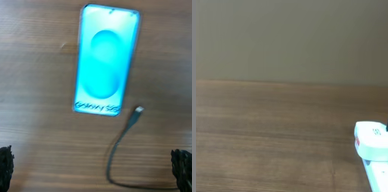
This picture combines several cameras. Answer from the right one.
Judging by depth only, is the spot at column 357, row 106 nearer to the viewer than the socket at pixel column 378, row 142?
no

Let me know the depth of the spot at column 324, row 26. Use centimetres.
It's 58.6 centimetres away.

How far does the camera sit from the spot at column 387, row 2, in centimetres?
I'd estimate 56.3 centimetres.

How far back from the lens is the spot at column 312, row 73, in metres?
The depth is 0.641 metres.

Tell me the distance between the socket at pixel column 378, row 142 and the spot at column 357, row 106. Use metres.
My estimate is 0.210 metres.

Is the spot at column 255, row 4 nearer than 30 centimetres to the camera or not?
no

